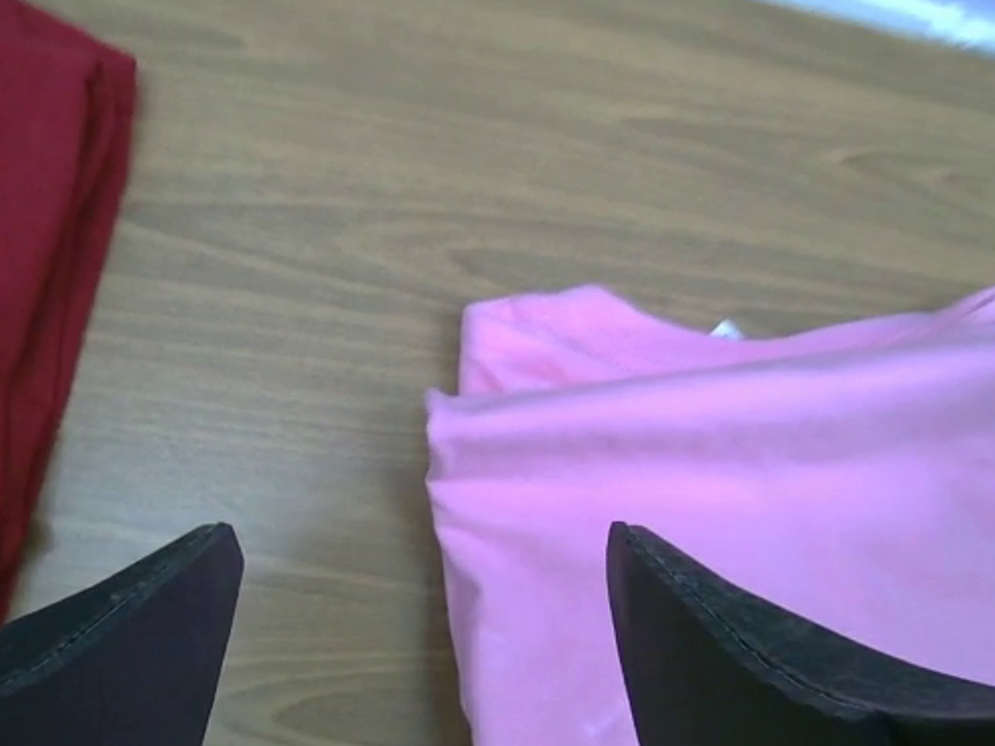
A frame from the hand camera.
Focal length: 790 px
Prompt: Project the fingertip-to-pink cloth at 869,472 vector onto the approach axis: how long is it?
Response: roughly 8.5 centimetres

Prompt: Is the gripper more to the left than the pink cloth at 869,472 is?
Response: yes

